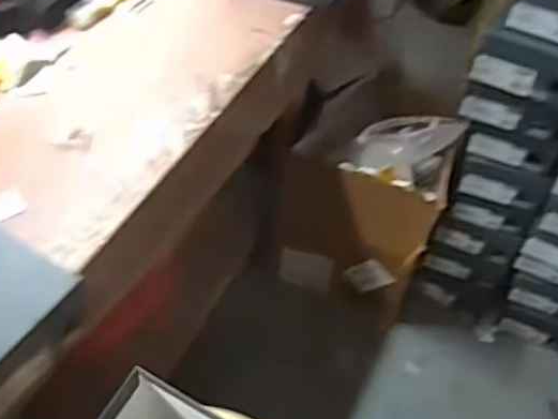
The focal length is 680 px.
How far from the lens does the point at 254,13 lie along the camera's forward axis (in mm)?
1425

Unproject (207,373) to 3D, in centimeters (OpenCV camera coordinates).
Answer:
(-18.6, 40.5, 170.4)

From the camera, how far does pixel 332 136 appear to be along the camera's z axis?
1710 mm

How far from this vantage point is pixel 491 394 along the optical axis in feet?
5.337

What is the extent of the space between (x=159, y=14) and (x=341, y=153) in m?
0.585

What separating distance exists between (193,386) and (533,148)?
931mm

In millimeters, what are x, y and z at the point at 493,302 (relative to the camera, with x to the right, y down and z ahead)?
(485, 215, 1725)

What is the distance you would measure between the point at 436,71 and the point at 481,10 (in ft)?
0.616

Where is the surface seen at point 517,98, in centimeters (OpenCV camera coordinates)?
(42.5, -20.7, 133.6)

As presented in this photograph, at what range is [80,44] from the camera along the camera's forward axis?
1274mm

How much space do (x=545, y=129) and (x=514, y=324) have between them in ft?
1.853

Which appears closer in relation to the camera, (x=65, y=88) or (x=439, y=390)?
(x=65, y=88)

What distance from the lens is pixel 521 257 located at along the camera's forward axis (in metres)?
1.601

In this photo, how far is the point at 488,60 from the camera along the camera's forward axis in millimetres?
1310

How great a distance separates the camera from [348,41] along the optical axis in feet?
5.400

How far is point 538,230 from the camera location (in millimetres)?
1513

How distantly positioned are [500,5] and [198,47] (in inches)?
23.42

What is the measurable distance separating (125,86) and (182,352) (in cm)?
63.7

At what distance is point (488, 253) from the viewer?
1.629m
